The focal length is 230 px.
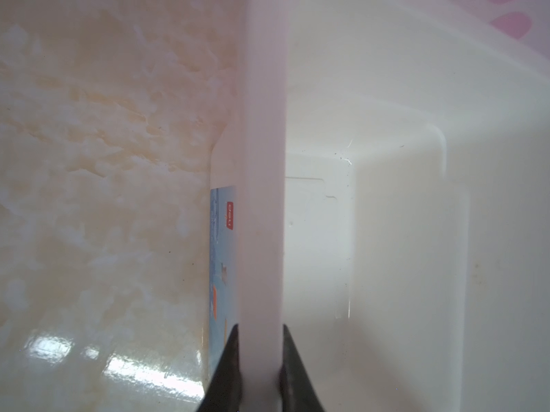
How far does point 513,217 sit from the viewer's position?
7.19 inches

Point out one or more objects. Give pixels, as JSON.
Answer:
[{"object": "bin", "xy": [262, 179]}]

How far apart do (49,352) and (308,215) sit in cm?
26.6

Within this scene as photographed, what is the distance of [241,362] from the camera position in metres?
0.070

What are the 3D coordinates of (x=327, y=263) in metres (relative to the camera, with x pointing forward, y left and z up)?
(0.282, -0.061, -0.064)

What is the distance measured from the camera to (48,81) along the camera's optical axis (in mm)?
172

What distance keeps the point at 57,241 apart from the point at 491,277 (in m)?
0.353

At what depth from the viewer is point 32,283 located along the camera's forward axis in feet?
0.569

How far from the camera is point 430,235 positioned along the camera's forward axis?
0.224 meters

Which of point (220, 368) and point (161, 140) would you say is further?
point (161, 140)

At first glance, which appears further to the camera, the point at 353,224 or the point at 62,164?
the point at 353,224

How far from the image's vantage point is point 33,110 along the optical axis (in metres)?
0.169

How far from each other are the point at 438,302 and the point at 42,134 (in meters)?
0.369

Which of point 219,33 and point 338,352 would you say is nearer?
point 219,33

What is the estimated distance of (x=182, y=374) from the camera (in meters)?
0.229

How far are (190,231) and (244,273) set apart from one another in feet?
0.574

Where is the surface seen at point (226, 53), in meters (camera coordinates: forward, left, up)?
(0.234, 0.051, 0.147)

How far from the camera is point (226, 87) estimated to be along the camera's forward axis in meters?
0.235
